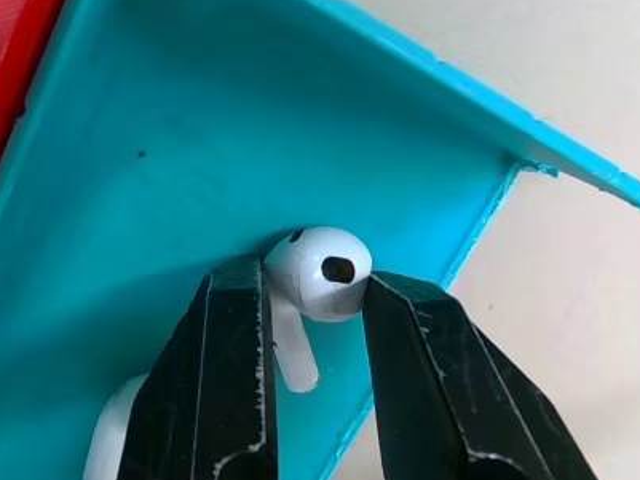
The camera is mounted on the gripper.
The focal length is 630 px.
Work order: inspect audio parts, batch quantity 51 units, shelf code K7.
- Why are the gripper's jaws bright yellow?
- The gripper's jaws are actually black, with some scuffed edges.
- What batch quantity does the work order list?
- The work order lists a batch quantity of 51 units.
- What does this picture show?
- A black two-jaw gripper is closed around a white earbud over a teal tray, with another white object partly hidden at the lower left and something red in the upper left corner.
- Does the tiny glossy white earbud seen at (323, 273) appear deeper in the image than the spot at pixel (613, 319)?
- no
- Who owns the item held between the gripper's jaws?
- Can't tell from the photo.
